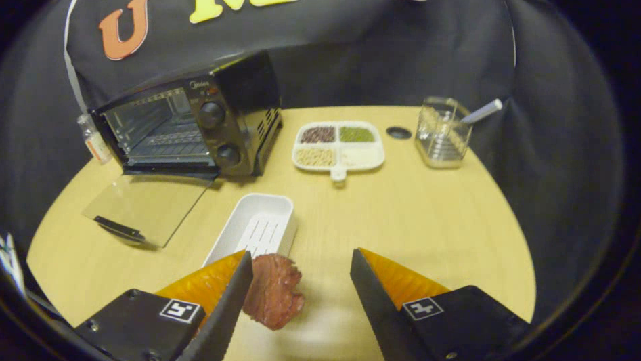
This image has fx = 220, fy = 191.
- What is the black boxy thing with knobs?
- It is a toaster oven with its glass door open.
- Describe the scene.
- A gripper with two jaws is over a light wooden table, near a reddish-brown piece that looks like meat and a white tray. Farther back are an open toaster oven, a divided white dish holding beans or grains, and a clear container with a utensil in it. Dark cloth hangs behind the table, with colorful letters on it.
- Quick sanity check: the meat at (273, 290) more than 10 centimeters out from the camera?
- Yes
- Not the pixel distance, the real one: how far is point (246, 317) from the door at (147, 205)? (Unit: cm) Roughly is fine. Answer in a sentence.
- The distance is about 31 centimeters.
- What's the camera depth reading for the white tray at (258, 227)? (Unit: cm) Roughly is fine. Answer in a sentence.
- It's about 27 centimeters away.
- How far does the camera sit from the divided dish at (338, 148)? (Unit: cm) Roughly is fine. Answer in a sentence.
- Its depth is about 38 centimeters.
